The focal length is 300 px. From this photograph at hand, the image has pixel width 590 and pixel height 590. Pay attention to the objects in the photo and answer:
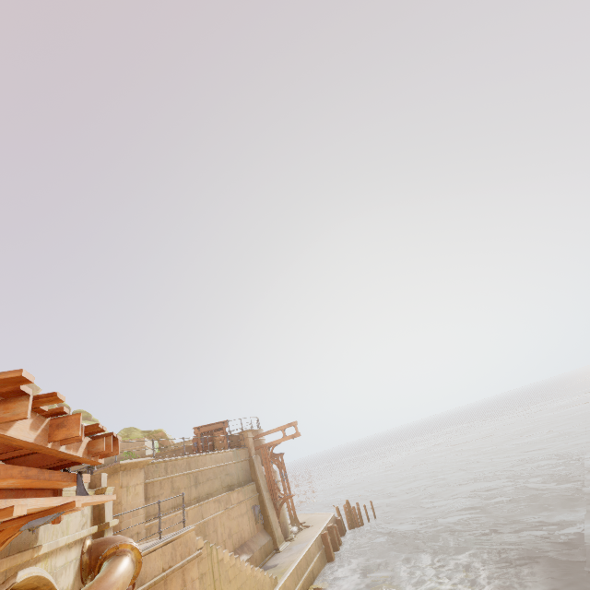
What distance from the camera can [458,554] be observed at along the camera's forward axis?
16.0 meters

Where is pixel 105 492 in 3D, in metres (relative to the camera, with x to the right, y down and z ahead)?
(-4.16, 4.34, 6.48)

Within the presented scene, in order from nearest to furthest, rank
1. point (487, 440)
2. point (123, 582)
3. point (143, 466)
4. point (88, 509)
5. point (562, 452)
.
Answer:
point (123, 582) < point (88, 509) < point (143, 466) < point (562, 452) < point (487, 440)

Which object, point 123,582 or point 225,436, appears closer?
point 123,582

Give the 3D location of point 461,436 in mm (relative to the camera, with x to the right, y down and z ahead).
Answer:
(41952, 35677, 74375)

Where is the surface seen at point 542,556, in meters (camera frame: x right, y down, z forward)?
(11.22, 11.85, 13.38)

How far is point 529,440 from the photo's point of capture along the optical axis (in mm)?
41125

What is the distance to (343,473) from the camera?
78125mm

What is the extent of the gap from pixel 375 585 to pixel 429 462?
41641 mm

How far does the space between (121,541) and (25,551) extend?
2281mm

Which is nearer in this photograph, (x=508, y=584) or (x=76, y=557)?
(x=76, y=557)

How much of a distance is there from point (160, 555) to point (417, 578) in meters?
14.0

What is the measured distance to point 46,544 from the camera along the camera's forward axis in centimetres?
400

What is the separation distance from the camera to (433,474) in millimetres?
39188

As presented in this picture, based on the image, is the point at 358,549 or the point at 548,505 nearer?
the point at 548,505

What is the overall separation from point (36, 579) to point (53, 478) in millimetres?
1751

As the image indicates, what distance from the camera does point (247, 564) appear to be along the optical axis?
1135 centimetres

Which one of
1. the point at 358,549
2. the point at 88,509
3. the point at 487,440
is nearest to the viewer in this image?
the point at 88,509

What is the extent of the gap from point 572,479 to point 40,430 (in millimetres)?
31594

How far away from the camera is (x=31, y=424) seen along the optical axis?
261 cm

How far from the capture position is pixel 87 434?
3844 millimetres

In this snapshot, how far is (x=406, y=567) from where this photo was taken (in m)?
16.5

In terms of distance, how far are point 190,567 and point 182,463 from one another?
5.87 meters
